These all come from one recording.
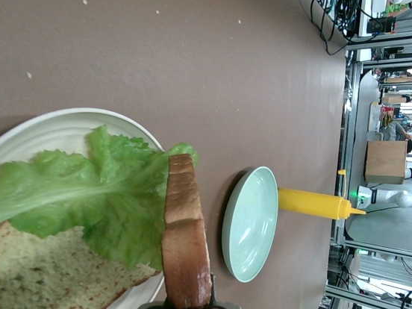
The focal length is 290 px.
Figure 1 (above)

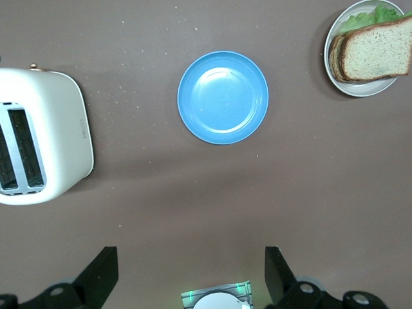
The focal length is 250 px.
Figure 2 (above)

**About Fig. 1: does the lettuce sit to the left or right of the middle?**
Left

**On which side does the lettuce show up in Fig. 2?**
Right

